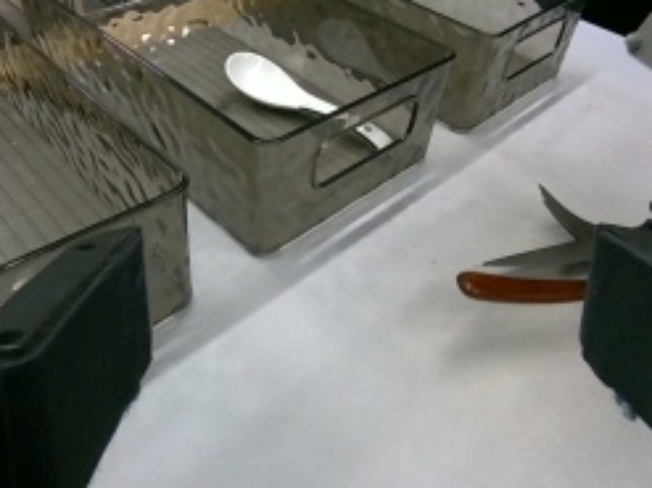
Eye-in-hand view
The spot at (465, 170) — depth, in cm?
The depth is 38.1 cm.
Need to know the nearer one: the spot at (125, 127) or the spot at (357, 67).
Going with the spot at (125, 127).
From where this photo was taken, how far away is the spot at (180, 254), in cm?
Its depth is about 25.3 cm.
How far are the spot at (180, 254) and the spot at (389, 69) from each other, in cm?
I get 20.0 cm.
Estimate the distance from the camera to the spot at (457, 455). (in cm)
That's 24.2 cm.
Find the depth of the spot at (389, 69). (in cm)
It's 37.4 cm away.
